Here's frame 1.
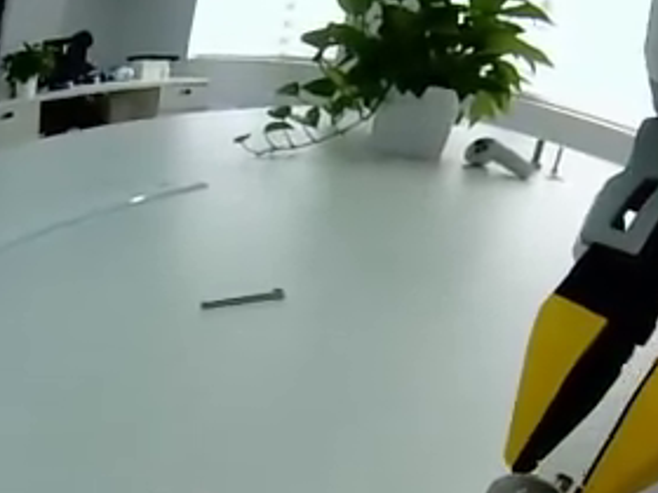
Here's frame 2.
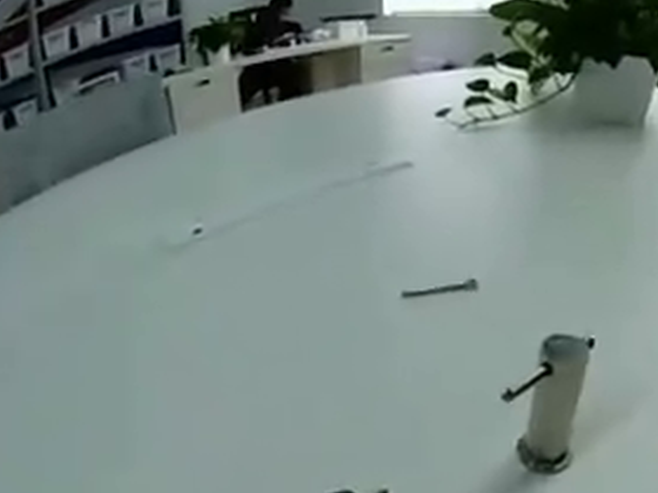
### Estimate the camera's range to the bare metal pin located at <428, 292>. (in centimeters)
The camera depth at the bare metal pin located at <428, 292> is 33 centimeters.

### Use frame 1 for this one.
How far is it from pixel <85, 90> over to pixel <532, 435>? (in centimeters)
The Euclidean distance from pixel <85, 90> to pixel <532, 435> measures 330 centimeters.

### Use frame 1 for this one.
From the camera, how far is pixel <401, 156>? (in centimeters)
The camera's distance to pixel <401, 156> comes out to 84 centimeters.

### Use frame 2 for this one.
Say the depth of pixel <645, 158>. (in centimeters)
Relative to the camera, pixel <645, 158> sits at a depth of 56 centimeters.

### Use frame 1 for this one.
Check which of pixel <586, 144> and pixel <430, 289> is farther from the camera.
Out of pixel <586, 144> and pixel <430, 289>, the one further from the camera is pixel <586, 144>.

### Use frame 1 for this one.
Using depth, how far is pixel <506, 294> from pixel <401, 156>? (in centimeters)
Taking depth into account, pixel <506, 294> and pixel <401, 156> are 53 centimeters apart.

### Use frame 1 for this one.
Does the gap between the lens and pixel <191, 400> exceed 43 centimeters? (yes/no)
no

